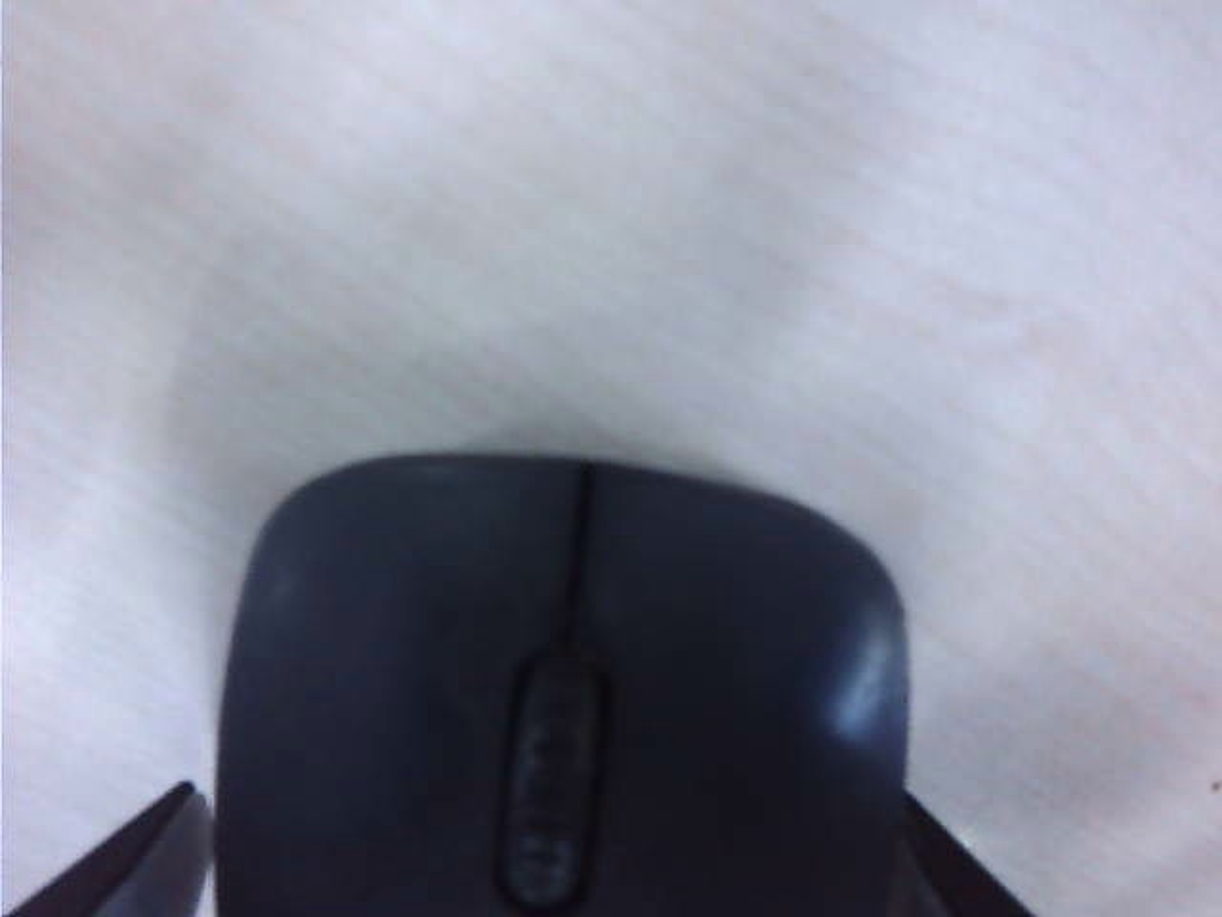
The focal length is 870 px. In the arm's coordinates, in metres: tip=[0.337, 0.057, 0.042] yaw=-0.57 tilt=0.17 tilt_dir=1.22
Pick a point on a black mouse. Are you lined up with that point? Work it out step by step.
Black mouse: pixel (556, 709)
Where the gripper would land: (540, 793)
Gap right in the picture ≈ 0.002 m
Gap up in the picture ≈ 0.015 m
Picture right, in the arm's axes = (cos(yaw), sin(yaw)) = (cos(-0.57), sin(-0.57)) = (0.842, -0.540)
Picture up, in the arm's axes = (-sin(yaw), cos(yaw)) = (0.540, 0.842)
Move = gap right * picture right + gap up * picture up = 0.002 * (0.842, -0.540) + 0.015 * (0.540, 0.842) = (0.010, 0.012) m
New position = tip + move = (0.337, 0.057) + (0.010, 0.012) = (0.347, 0.069) m
Distance to move = sqrt(0.010^2 + 0.012^2) = 0.016 m
Lined up (within 0.02 m)? 0.016 < 0.02, so yes
